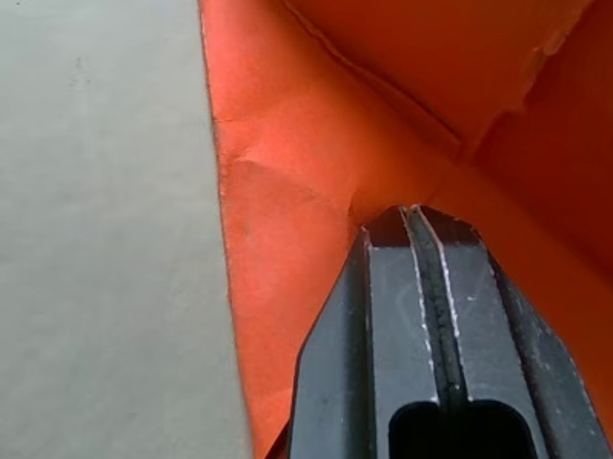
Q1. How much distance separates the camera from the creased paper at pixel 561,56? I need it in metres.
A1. Around 0.079 meters.

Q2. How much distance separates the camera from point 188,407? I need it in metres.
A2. Around 0.086 meters.

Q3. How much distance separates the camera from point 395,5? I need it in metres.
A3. Around 0.093 meters.

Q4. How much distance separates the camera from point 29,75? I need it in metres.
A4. Around 0.103 meters.

